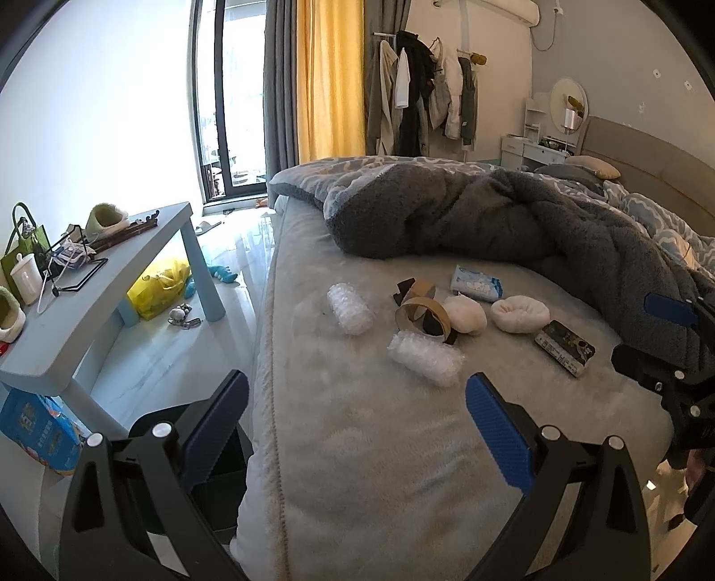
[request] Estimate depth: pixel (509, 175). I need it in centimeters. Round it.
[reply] 42cm
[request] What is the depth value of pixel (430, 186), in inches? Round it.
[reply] 15in
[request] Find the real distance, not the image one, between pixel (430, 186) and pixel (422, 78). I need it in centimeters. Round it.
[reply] 162cm
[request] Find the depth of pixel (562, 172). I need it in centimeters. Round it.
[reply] 113cm
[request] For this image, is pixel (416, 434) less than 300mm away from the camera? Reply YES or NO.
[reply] YES
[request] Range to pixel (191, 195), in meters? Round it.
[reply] 1.80m
